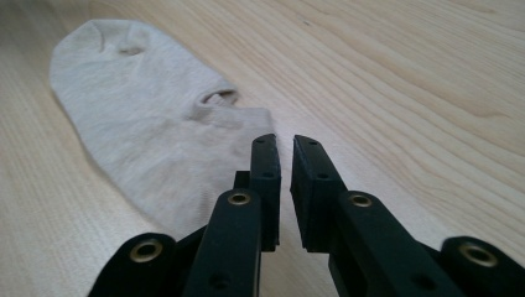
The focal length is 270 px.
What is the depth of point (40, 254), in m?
0.118
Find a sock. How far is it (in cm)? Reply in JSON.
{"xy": [166, 134], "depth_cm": 14.3}
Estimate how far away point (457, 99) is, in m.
0.162
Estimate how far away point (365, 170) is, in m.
0.138
